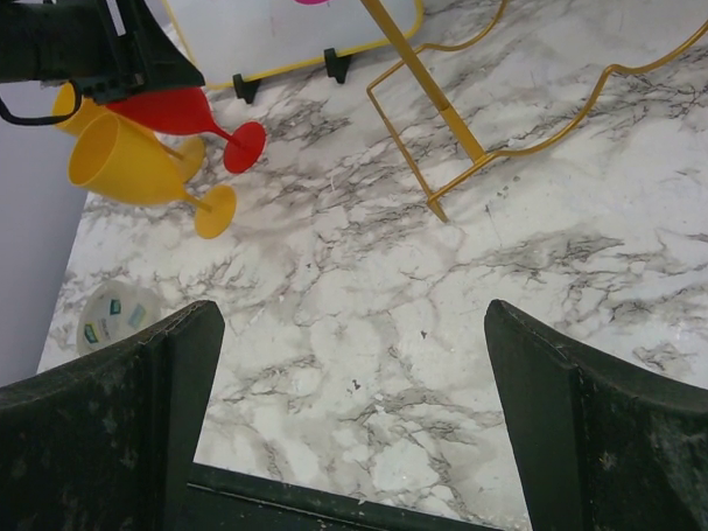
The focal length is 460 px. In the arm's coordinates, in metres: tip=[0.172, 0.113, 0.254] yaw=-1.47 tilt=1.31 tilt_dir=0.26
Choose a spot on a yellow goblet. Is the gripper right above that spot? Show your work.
Yellow goblet: pixel (120, 163)
Going straight down, the gripper lands at: (529, 385)
Error right in the picture ≈ -0.322 m
Error up in the picture ≈ 0.217 m
Picture right, in the arm's axes = (cos(yaw), sin(yaw)) = (cos(-1.47), sin(-1.47)) = (0.101, -0.995)
Picture up, in the arm's axes = (-sin(yaw), cos(yaw)) = (0.995, 0.101)
Move = error right × picture right + error up × picture up = -0.322 × (0.101, -0.995) + 0.217 × (0.995, 0.101) = (0.183, 0.342) m
Goal = tip + move = (0.172, 0.113) + (0.183, 0.342) = (0.355, 0.455) m
Length of the move = √(0.183² + 0.342²) = 0.388 m
Lined up (within 0.02 m)? 0.388 ≥ 0.02, so no
